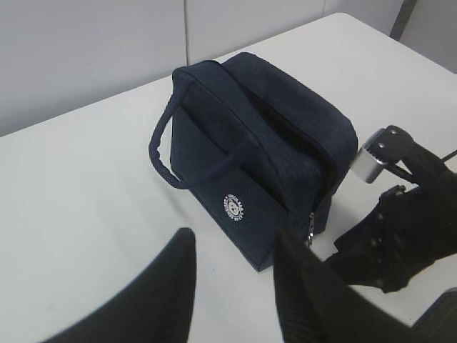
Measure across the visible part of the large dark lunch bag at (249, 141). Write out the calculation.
True span ~ 25.9 cm
Endpoints: (175, 69), (327, 218)
Span in the image = sqrt((327 - 175)**2 + (218 - 69)**2) = 213 px
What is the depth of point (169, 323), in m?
0.078
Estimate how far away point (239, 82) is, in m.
0.408
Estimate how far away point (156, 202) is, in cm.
50.2
